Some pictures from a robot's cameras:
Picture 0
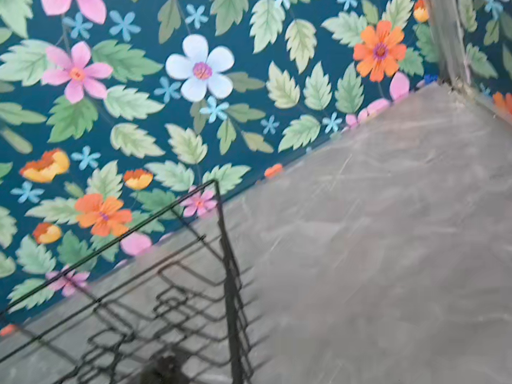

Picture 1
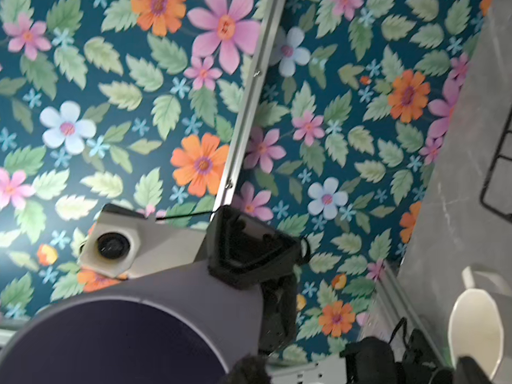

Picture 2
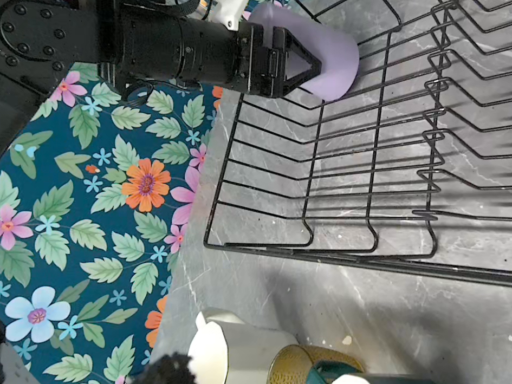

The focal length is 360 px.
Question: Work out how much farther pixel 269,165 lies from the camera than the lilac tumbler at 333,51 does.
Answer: 17.2 centimeters.

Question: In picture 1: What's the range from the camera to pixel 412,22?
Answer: 67.4 centimeters.

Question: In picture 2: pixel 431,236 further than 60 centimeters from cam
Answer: No.

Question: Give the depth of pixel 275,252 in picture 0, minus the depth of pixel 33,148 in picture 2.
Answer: -27.8 centimeters.

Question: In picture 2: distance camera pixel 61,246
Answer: 78.7 centimeters.

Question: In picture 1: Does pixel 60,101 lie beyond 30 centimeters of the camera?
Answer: Yes.

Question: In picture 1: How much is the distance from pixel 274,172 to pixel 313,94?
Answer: 17.4 centimeters.

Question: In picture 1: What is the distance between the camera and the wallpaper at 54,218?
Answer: 82.8 centimeters.

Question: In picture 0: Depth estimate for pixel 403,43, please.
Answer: 52.3 centimeters.

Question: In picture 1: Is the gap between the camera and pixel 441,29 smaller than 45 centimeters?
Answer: No.

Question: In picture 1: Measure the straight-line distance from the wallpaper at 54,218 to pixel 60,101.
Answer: 21.4 centimeters.

